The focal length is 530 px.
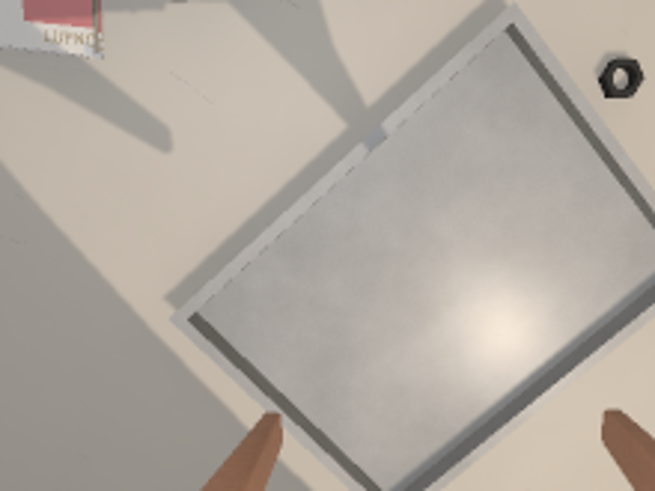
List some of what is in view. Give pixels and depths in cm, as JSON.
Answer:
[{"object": "tray", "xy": [448, 275], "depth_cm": 30.3}, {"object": "nut", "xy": [632, 78], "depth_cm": 27.5}]

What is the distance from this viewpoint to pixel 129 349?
0.331 metres

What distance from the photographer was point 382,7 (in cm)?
28.9

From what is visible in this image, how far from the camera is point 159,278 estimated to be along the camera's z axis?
0.323m

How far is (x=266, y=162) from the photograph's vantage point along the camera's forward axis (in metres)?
0.307

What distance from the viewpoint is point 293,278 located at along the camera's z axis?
1.025ft

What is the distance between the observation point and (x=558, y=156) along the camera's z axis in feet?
0.943
